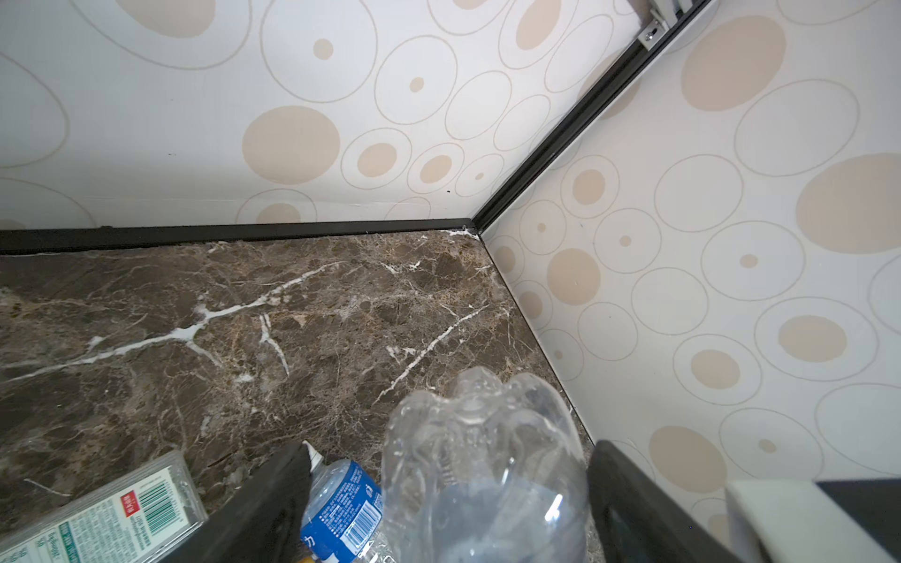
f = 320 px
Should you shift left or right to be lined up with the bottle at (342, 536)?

left

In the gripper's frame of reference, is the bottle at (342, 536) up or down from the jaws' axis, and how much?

Down 18.9 cm

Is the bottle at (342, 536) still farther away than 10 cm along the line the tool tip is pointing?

No

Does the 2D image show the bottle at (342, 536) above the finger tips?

No

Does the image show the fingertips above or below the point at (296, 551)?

Above

